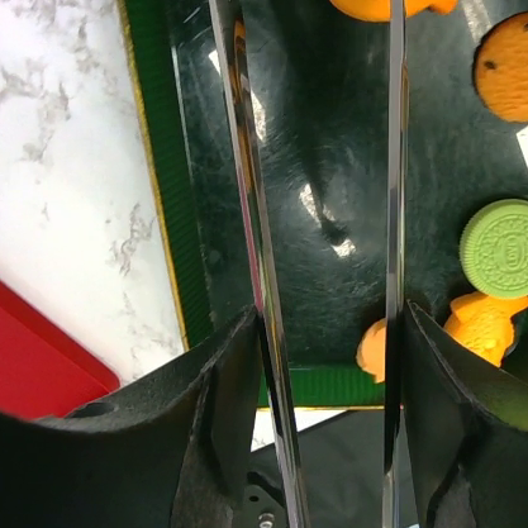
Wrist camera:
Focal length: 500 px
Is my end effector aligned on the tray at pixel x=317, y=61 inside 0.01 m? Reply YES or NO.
NO
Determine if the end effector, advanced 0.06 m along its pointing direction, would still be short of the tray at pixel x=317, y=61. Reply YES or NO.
YES
